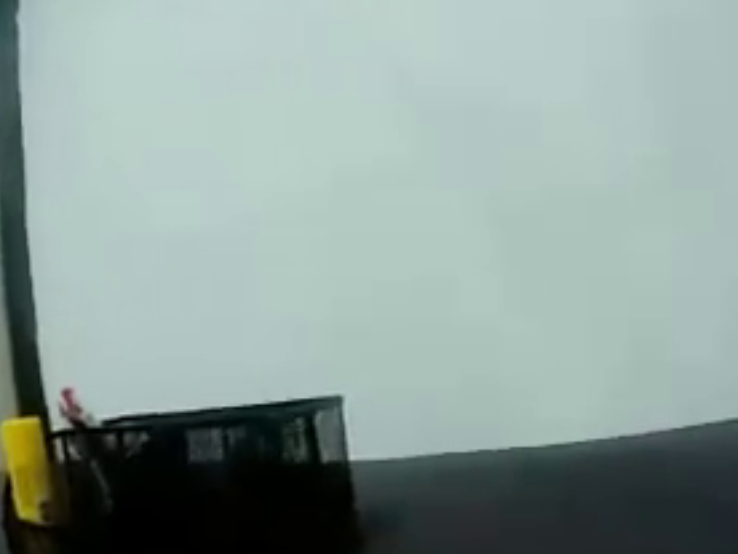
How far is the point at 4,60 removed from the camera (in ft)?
3.466

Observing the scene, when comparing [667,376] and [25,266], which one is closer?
[667,376]

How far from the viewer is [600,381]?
56.0 centimetres

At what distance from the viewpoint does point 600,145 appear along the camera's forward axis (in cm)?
56.3

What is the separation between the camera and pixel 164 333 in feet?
2.701

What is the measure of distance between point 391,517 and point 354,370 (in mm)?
293

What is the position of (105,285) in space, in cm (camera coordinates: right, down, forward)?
(-44.5, 0.7, 89.0)

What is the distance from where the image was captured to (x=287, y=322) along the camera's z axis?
0.729 m

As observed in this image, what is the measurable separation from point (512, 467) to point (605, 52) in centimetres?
44.0

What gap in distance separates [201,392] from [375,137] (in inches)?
17.14

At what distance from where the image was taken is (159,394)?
2.699 ft

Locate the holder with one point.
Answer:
(196, 483)

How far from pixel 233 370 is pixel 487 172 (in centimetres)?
43.0

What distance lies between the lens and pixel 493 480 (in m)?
0.473

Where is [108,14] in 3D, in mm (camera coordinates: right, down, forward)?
(-454, -525, 925)

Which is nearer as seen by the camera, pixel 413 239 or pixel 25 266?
pixel 413 239

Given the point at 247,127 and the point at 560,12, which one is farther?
the point at 247,127

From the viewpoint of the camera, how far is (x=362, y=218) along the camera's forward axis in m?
0.687
